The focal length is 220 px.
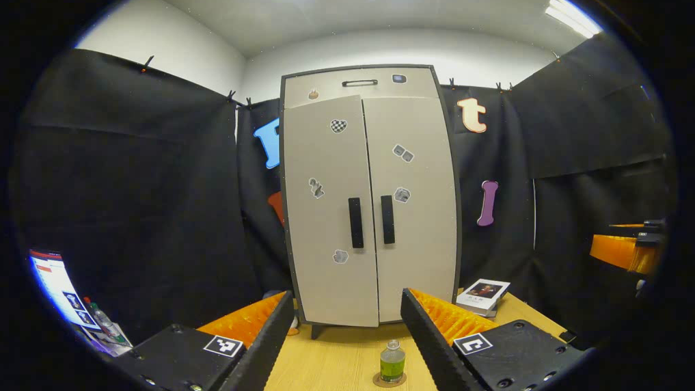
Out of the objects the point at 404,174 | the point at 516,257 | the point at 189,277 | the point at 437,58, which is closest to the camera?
the point at 404,174

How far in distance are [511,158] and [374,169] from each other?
97.9 centimetres

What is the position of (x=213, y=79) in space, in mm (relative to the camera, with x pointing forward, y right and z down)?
(1351, -1130, -1106)

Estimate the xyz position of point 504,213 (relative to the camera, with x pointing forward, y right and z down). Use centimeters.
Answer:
(100.0, 87.3, 11.1)

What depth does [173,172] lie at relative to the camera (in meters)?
0.771

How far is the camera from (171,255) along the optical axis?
707mm

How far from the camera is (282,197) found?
2.003 feet

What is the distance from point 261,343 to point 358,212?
478 mm

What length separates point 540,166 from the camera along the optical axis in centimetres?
84.9

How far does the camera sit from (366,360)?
513 millimetres

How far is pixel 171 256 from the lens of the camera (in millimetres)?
702

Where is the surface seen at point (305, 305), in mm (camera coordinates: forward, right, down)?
(598, -131, 386)

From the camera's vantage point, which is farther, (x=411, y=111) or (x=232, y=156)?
(x=232, y=156)

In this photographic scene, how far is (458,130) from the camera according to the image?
104.5cm

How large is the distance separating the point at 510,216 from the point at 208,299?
1.702 metres

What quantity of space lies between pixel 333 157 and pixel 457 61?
1758 mm

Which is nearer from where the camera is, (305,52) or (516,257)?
(516,257)

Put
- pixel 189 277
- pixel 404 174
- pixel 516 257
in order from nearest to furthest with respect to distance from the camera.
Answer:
pixel 404 174 < pixel 189 277 < pixel 516 257

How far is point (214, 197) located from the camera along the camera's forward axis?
1.044 metres

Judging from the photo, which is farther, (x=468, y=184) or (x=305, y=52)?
(x=305, y=52)

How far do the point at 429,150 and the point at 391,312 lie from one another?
1.768ft

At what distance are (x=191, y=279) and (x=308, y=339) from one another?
0.630 m

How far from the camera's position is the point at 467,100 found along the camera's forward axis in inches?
40.90
